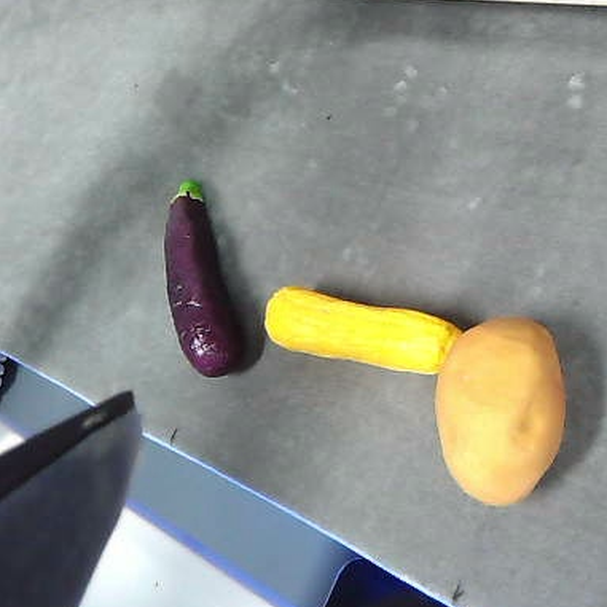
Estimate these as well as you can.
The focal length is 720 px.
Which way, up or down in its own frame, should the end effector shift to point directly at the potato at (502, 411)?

down

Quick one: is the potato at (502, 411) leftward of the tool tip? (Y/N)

N

